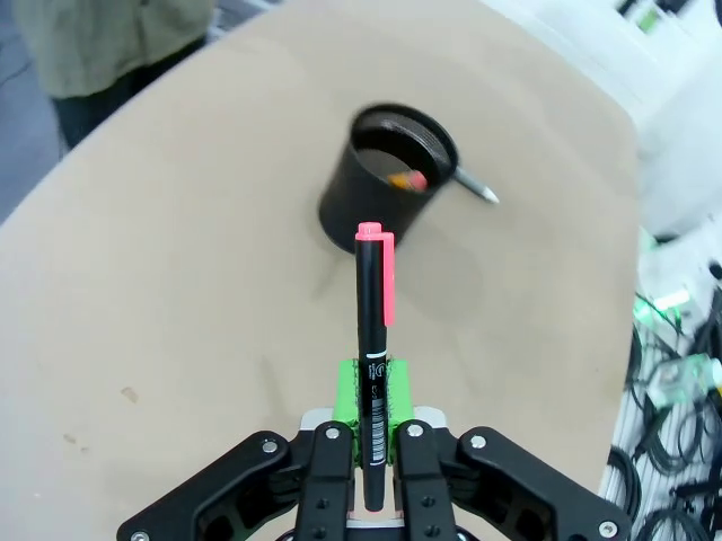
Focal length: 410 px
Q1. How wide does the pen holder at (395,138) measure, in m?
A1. 0.07m

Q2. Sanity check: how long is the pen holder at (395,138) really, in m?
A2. 0.12m

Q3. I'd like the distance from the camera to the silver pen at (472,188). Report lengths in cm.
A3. 40cm

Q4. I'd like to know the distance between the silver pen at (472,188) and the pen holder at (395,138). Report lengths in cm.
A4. 13cm

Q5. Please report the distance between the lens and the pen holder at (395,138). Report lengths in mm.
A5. 296mm

